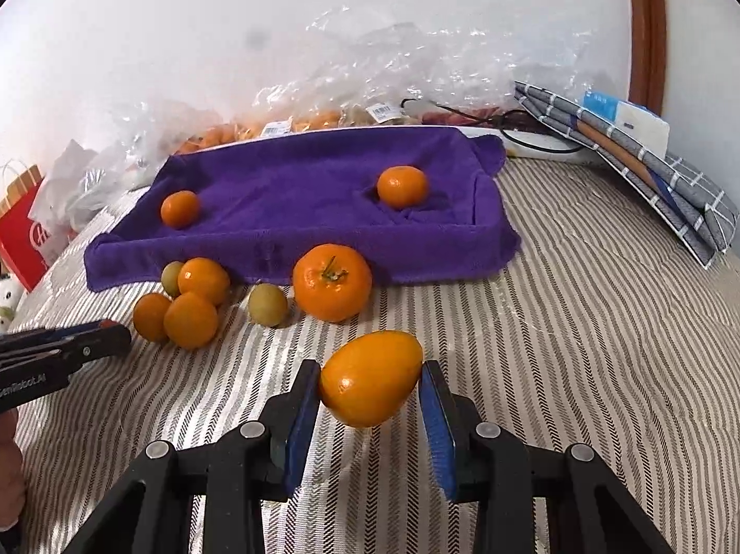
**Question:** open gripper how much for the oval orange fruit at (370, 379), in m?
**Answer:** approximately 0.041 metres

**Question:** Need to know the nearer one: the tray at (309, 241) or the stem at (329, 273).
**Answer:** the stem

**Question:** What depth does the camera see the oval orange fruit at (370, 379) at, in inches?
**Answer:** approximately 4.0 inches

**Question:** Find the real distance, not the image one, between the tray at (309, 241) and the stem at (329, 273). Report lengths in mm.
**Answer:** approximately 35 millimetres

